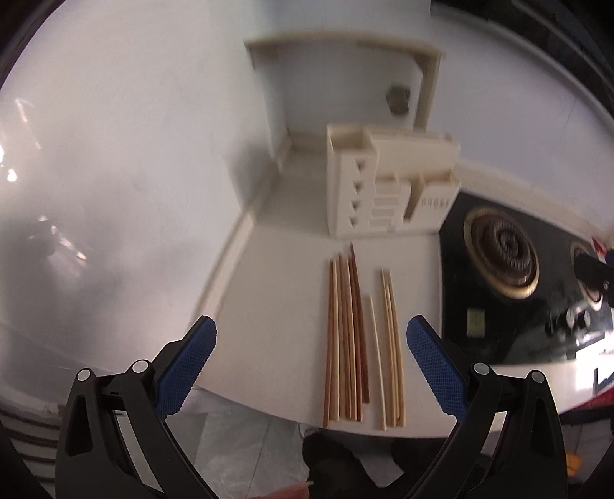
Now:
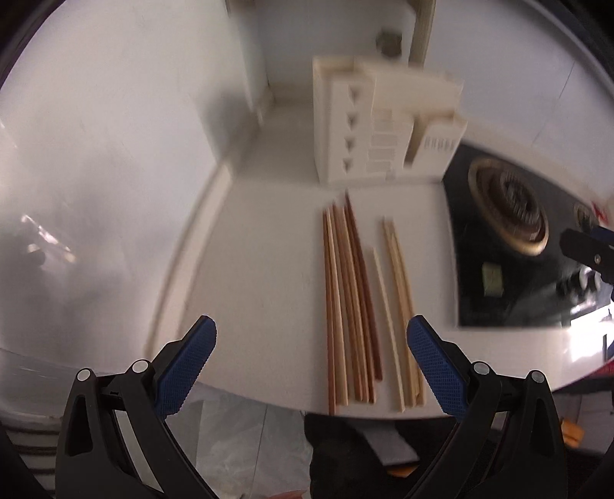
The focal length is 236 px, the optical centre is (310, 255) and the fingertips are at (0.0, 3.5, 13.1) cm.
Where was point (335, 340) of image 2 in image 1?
[332, 366]
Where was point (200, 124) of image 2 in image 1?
[228, 177]
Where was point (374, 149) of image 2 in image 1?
[376, 209]
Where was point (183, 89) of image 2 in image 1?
[215, 149]
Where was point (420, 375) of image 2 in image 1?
[401, 400]
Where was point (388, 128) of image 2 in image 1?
[389, 191]
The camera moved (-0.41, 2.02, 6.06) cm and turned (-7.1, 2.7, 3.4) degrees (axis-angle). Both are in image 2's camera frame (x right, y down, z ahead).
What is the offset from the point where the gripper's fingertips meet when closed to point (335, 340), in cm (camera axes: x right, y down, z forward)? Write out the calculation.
In image 1: (332, 366)
Lens distortion: too large to triangulate
Depth by eye ≈ 24.6 cm
Right of the camera ≈ 2.8 cm
Down from the camera ≈ 9.3 cm
From the fingertips = (right, down, depth) − fingertips = (2.8, 9.3, 24.6) − (0.0, 3.5, 13.1) = (2.8, 5.8, 11.5) cm
Between the fingers? no
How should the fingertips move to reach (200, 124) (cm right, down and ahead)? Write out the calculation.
In image 1: (228, 177)
Lens distortion: too large to triangulate
Depth by eye ≈ 23.9 cm
Right of the camera ≈ -13.8 cm
Down from the camera ≈ -16.5 cm
From the fingertips = (right, down, depth) − fingertips = (-13.8, -16.5, 23.9) − (0.0, 3.5, 13.1) = (-13.8, -20.0, 10.8) cm
Between the fingers? no
